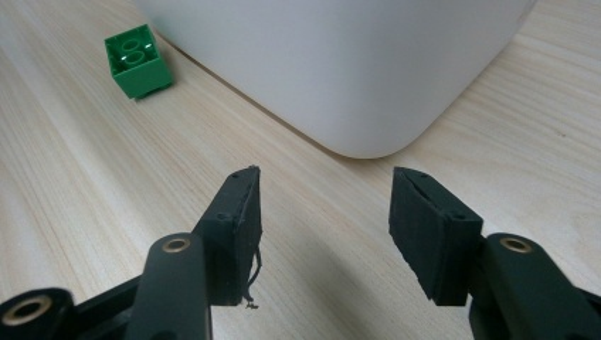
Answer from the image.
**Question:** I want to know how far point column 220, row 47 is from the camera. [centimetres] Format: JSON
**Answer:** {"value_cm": 16.3}

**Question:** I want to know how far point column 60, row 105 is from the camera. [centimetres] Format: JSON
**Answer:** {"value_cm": 21.7}

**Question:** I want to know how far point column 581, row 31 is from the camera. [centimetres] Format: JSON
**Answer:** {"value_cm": 19.7}

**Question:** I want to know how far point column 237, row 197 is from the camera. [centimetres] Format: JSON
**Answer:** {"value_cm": 8.2}

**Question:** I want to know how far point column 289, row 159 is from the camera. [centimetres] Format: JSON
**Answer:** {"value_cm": 16.9}

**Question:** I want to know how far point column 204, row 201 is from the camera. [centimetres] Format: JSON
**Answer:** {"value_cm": 16.1}

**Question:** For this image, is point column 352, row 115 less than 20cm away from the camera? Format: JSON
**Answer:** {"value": true}

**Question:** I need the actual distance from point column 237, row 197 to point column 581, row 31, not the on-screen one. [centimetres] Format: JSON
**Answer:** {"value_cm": 24.8}

